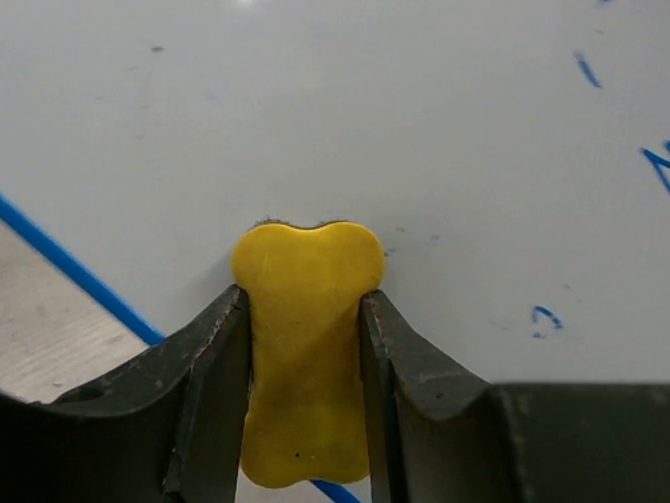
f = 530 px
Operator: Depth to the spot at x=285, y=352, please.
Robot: about 13.7 centimeters
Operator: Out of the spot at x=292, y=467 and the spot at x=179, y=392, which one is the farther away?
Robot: the spot at x=292, y=467
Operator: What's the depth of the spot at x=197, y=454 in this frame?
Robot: about 8.8 centimeters
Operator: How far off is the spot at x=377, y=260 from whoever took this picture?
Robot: about 13.9 centimeters
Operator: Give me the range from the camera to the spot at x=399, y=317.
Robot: about 11.8 centimeters
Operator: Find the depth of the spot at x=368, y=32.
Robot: about 14.2 centimeters
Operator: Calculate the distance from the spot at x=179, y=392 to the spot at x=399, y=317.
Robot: about 5.4 centimeters
